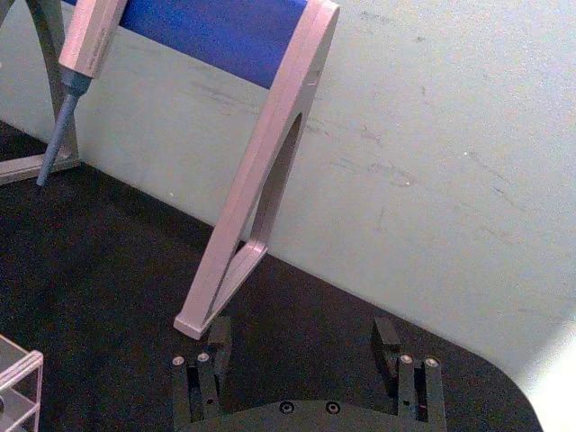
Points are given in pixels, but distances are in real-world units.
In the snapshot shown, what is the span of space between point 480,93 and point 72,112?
1.190 ft

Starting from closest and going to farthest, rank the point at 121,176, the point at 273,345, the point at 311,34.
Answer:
1. the point at 311,34
2. the point at 273,345
3. the point at 121,176

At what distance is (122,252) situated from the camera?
35.7 cm

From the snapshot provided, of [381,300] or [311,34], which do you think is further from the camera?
[381,300]

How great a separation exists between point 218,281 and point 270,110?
139mm

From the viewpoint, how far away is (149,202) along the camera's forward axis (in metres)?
0.45

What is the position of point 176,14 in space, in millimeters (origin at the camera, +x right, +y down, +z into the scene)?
(-83, -154, 269)

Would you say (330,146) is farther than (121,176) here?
No

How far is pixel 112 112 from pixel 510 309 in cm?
53.7

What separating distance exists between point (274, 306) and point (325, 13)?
0.870 ft

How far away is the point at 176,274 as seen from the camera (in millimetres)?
355

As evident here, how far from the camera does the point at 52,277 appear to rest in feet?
0.98

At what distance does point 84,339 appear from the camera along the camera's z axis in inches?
10.26

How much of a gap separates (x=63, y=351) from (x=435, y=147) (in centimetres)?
37.0

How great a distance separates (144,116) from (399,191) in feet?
1.06

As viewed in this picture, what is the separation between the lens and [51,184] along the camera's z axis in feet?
1.36

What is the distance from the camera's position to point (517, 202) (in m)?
0.36

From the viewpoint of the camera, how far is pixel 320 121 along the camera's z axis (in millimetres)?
384

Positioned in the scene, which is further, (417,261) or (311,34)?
(417,261)

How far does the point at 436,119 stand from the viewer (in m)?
0.35

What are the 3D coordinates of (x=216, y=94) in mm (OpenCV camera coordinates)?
(-80, -141, 410)

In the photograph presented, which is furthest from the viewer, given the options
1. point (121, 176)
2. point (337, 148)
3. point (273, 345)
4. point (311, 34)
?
point (121, 176)

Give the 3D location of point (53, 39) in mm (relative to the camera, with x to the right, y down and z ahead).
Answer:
(-240, -183, 363)
